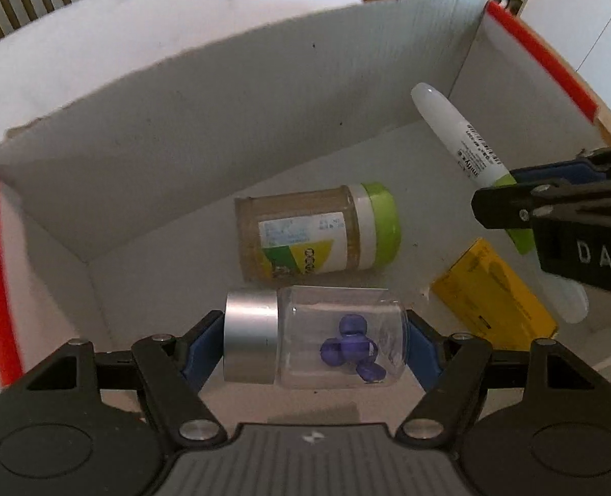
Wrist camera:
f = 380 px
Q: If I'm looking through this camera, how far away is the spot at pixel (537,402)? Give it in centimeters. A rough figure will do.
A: Estimated at 6cm.
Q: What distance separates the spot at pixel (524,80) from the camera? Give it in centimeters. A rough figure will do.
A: Depth: 17cm.
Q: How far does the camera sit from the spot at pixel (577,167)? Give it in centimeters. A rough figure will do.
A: Depth: 12cm.
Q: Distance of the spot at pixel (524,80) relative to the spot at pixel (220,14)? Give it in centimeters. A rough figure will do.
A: I get 27cm.
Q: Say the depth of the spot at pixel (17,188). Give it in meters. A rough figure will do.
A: Its depth is about 0.13m.
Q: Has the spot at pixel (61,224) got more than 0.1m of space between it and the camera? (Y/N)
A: Y
